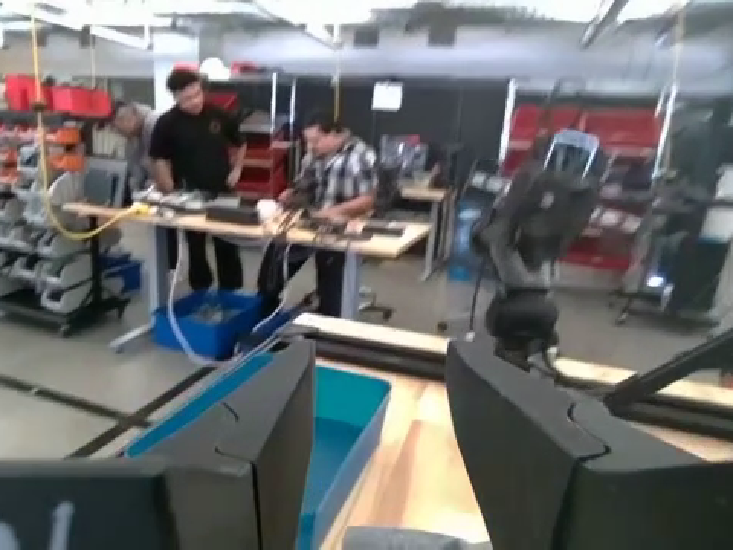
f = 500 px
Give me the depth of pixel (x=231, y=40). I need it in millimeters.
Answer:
I'd say 4836 mm.
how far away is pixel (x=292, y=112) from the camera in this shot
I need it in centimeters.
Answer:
I'd say 494.2 cm.
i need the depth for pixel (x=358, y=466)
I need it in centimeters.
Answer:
It's about 50.5 cm away.
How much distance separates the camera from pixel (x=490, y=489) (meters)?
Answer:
I'd estimate 0.083 m.
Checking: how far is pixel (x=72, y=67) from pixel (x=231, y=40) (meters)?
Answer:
Roughly 1.504 m in a straight line.
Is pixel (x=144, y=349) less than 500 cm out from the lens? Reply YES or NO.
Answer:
YES.
